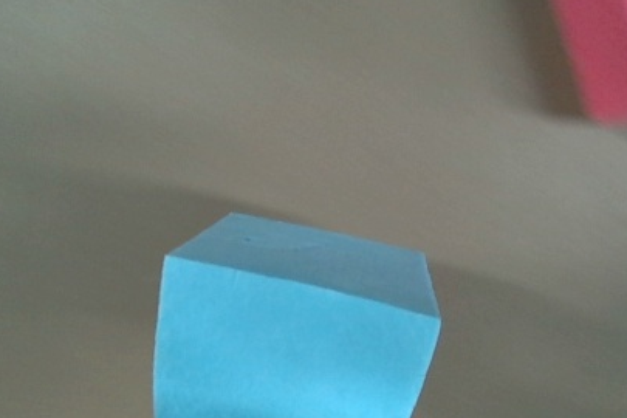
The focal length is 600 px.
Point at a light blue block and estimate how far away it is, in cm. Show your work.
Location: (298, 335)
Endpoints: (155, 344), (412, 409)
Size in pixels = √((412 − 155)² + (409 − 344)²) = 265 px
Actual size ≈ 5.6 cm
Depth = focal length × actual size ÷ size in pixels = 600 × 5.6 ÷ 265 = 12.7 cm
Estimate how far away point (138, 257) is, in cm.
28.0
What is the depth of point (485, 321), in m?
0.276
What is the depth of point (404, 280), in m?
0.138
